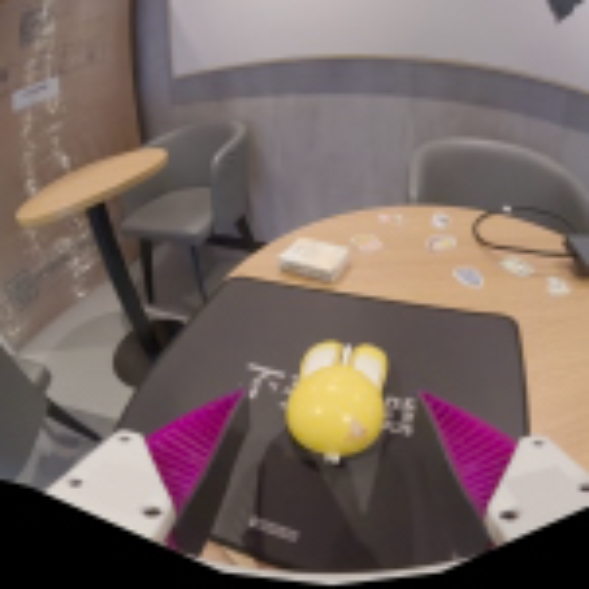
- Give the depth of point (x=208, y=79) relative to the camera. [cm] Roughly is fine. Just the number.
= 139
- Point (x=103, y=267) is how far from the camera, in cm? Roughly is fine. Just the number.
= 181
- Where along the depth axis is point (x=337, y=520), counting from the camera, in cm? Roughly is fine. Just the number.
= 16
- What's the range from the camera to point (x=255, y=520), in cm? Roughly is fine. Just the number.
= 17
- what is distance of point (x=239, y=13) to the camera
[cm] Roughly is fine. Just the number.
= 108
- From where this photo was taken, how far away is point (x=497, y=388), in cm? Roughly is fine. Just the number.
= 22
